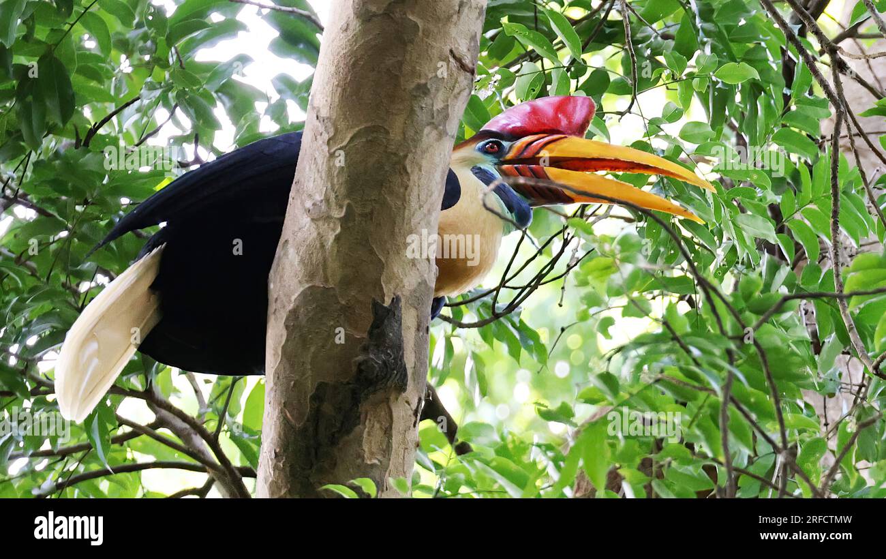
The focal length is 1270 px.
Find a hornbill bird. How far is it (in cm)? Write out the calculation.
Location: (250, 210)
Edges: (73, 326), (688, 171)
Apparent span = √((688 − 73)² + (326 − 171)²) = 634 px
Physical span ≈ 62.0 cm
Depth = focal length × physical span ÷ apparent span = 1270 × 62.0 ÷ 634 = 124.2 cm
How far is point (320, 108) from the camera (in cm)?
105.7
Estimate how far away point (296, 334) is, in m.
1.05
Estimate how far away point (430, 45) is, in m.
1.04
